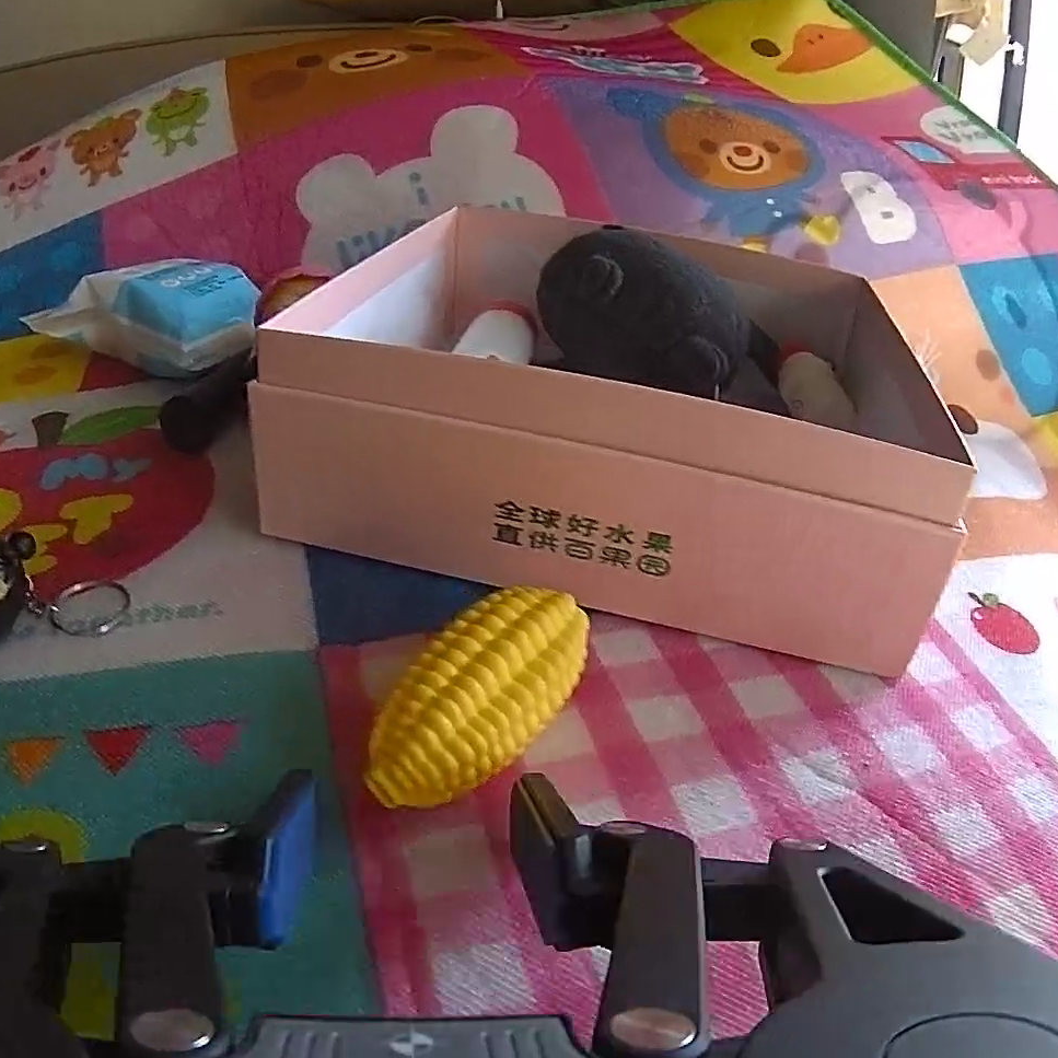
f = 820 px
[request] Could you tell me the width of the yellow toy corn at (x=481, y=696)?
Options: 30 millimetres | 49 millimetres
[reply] 30 millimetres
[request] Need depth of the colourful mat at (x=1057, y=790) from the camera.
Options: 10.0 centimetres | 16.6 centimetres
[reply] 16.6 centimetres
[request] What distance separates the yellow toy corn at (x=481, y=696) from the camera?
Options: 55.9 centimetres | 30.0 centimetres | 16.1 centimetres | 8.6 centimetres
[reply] 16.1 centimetres
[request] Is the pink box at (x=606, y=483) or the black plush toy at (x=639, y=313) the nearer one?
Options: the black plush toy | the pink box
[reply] the pink box
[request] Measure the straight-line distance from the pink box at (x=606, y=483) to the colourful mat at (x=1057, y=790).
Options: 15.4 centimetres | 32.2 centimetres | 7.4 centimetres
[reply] 15.4 centimetres
